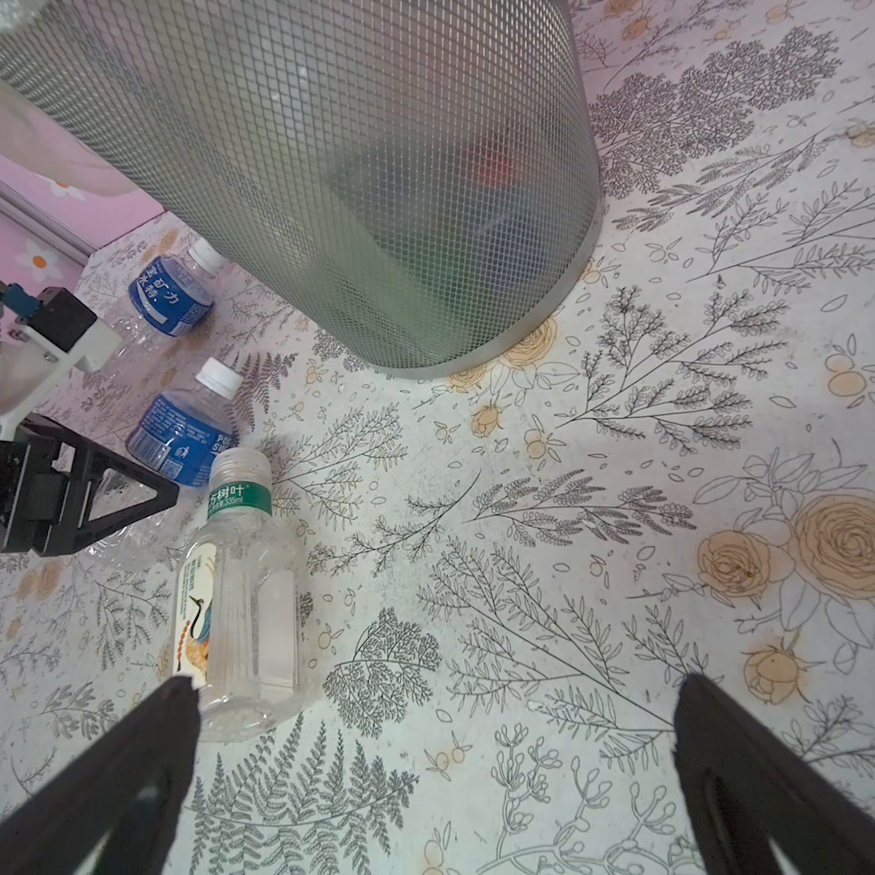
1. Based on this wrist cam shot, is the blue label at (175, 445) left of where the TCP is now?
Yes.
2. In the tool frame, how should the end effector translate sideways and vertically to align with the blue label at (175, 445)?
Left: 0.185 metres / down: 0.082 metres.
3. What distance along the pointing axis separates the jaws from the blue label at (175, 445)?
0.250 metres.
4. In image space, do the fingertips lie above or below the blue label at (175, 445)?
Below.
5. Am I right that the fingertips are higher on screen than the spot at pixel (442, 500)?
No.
